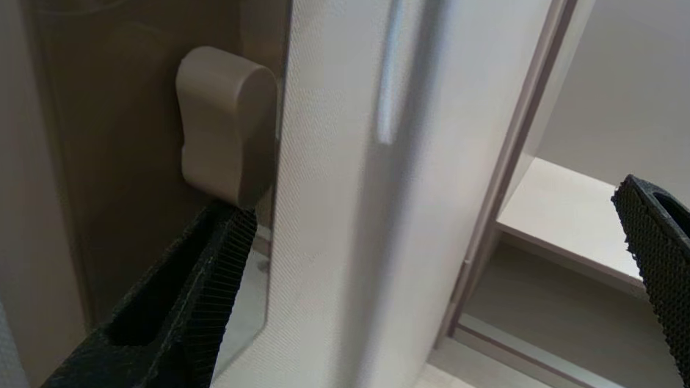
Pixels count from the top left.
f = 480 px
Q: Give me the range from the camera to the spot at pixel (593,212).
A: approximately 1.164 m
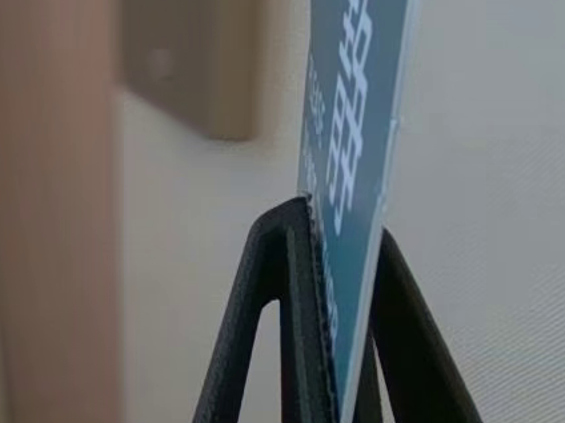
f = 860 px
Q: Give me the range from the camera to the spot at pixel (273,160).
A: approximately 0.308 m
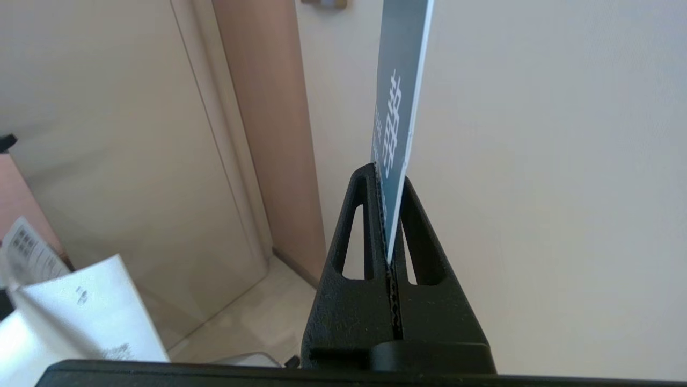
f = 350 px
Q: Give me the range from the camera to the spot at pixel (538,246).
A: approximately 0.435 m
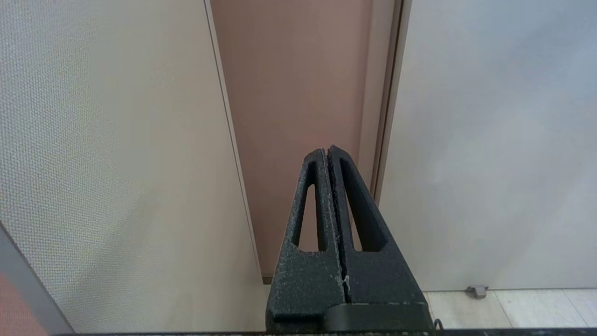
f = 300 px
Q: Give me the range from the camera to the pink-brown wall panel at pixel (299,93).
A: approximately 0.578 m
